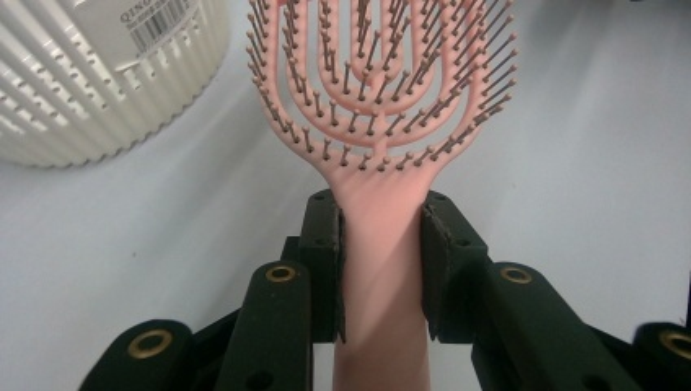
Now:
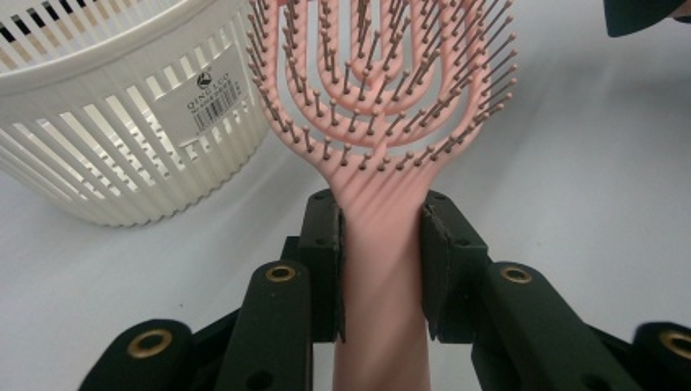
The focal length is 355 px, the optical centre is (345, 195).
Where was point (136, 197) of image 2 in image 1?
[67, 134]
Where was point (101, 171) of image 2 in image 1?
[19, 102]
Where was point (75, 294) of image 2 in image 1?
[4, 245]
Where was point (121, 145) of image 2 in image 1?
[41, 70]
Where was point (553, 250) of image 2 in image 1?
[523, 193]
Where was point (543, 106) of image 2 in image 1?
[521, 42]
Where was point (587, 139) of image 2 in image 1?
[562, 80]
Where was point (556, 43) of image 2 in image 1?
out of view
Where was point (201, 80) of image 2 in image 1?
out of view
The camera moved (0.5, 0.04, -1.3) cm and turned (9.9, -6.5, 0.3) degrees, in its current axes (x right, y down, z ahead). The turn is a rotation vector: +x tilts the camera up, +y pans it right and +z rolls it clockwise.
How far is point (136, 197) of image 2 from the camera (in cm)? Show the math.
Same point in image 1: (67, 134)
Lens distortion: small
Without the rotation = (67, 134) rotated by (-9.9, 6.5, -0.3) degrees = (130, 199)
Parallax in x = 130 - 136 = -6 px, too small to triangulate
Estimated depth ≈ 17.6 cm
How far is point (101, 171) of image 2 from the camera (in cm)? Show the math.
Same point in image 1: (19, 102)
Lens distortion: small
Without the rotation = (19, 102) rotated by (-9.9, 6.5, -0.3) degrees = (94, 172)
Parallax in x = 94 - 101 = -7 px, too small to triangulate
Estimated depth ≈ 15.6 cm
